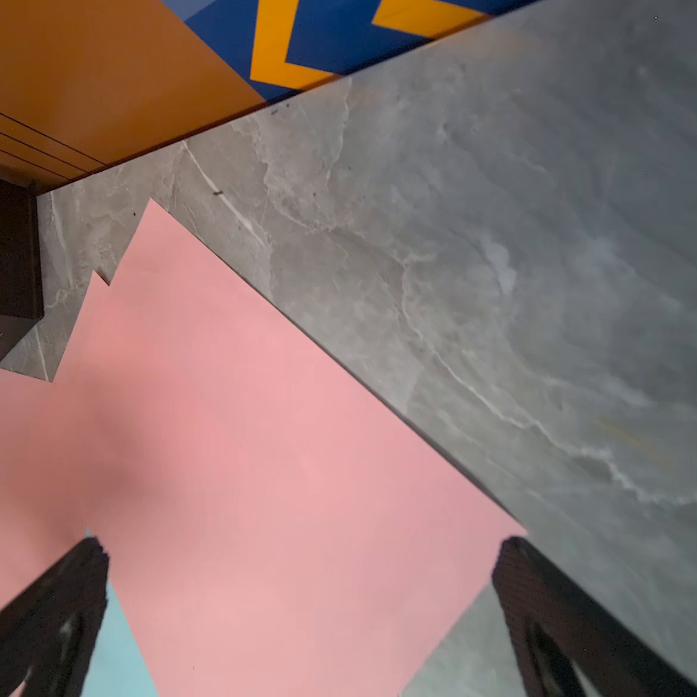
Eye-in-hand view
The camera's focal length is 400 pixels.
From the end effector fingertips to the pink sheet @ column 300, row 541 it is 4 inches.
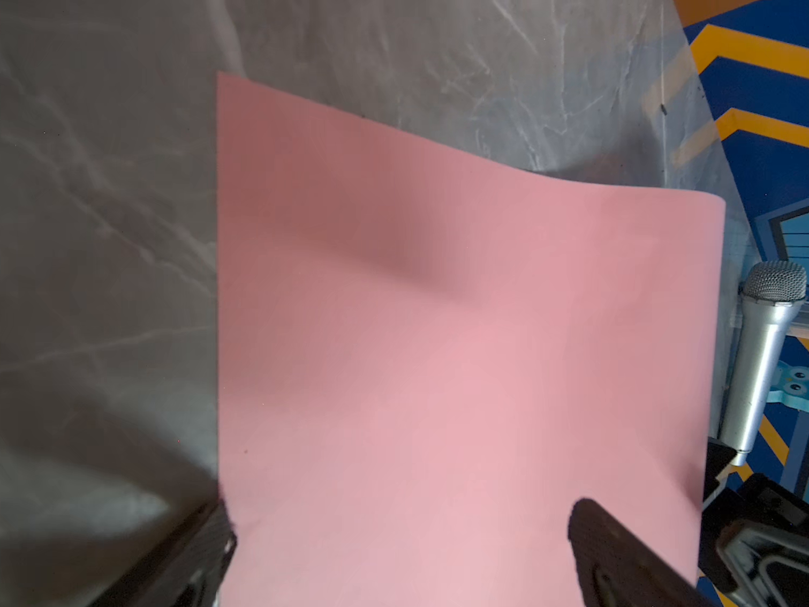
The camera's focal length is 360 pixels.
From the end effector fingertips to the pink sheet @ column 467, row 313 it is 3 inches.
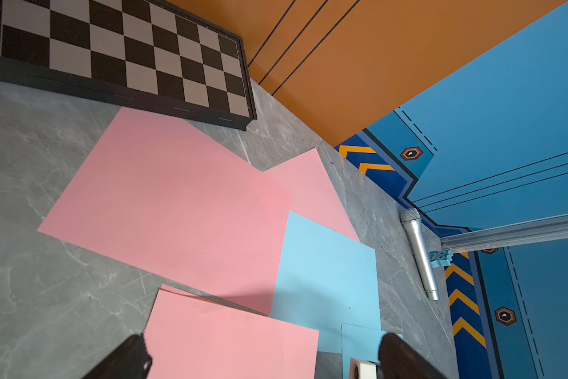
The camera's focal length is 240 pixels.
From the end effector fingertips to the black-and-grey checkered board @ column 113, row 38 it is 15 inches.
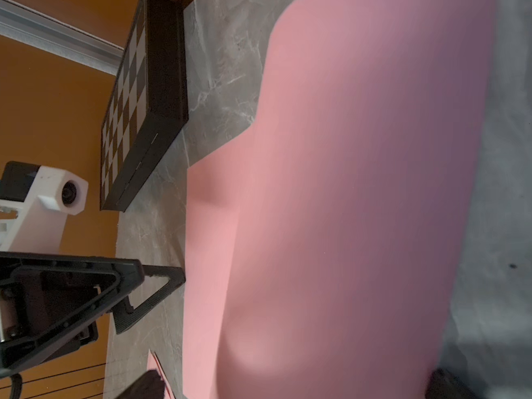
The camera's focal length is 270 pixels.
From the end effector fingertips to the pink paper @ column 214, row 177 it is 7 inches.
